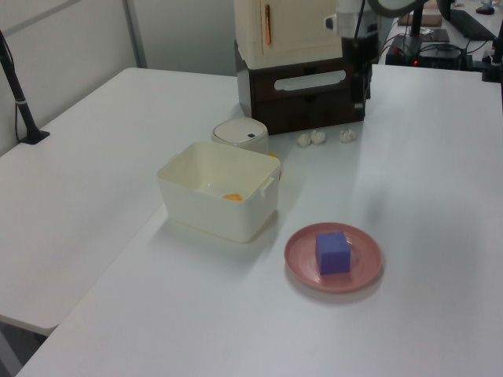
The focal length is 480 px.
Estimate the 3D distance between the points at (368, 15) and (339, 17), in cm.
5.6
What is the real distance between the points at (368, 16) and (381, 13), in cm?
8.8
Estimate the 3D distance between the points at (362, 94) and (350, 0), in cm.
18.4
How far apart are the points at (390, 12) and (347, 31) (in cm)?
13.2
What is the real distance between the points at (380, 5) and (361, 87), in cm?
18.8
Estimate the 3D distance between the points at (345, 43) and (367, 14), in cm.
7.5
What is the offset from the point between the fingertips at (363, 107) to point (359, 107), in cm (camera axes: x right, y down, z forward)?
-2.1, 1.1, -5.6
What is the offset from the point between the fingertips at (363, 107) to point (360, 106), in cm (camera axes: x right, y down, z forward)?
-2.0, 0.8, -5.9
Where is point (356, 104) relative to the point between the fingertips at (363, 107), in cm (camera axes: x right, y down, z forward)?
-2.9, 0.5, -5.8
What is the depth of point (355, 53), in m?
0.98
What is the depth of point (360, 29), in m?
0.94
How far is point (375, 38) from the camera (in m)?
0.97
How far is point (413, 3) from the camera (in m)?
0.81
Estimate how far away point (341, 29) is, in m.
0.96
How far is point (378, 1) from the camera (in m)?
0.82
